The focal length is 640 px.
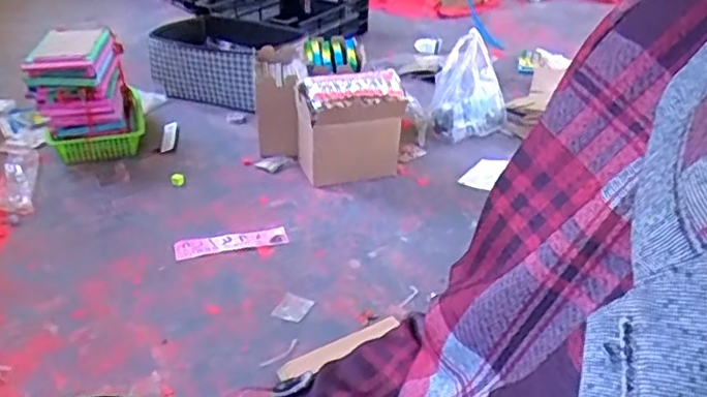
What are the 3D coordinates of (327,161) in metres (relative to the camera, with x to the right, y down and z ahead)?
(-0.063, -0.087, 1.518)

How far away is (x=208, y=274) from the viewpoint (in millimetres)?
1296

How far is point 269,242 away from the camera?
137.9 centimetres

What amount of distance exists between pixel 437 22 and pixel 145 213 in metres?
1.827

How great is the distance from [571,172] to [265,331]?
0.959 metres

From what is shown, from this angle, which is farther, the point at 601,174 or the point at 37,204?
the point at 37,204

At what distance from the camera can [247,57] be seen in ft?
6.043

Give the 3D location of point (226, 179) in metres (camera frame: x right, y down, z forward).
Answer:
(-0.319, -0.048, 1.611)

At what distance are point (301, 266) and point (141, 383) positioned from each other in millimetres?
394

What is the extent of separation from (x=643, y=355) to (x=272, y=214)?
1.347 meters

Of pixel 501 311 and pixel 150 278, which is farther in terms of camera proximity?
pixel 150 278

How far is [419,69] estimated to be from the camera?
2.325m

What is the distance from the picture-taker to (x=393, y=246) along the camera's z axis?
4.494 feet

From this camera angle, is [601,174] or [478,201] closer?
[601,174]

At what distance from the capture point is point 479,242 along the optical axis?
26.9 centimetres

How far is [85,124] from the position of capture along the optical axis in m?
1.643

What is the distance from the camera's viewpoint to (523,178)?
0.254 meters

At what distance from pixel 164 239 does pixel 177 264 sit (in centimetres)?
6.9

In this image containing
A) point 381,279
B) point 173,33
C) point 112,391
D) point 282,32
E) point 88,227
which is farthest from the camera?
point 282,32

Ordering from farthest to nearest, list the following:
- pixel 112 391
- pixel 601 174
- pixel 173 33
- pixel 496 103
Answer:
1. pixel 173 33
2. pixel 496 103
3. pixel 112 391
4. pixel 601 174

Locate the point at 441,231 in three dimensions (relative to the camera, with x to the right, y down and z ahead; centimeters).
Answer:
(19.7, 7.3, 142.6)

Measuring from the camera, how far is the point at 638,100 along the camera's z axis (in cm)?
23.1

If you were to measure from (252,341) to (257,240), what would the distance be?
31.5cm
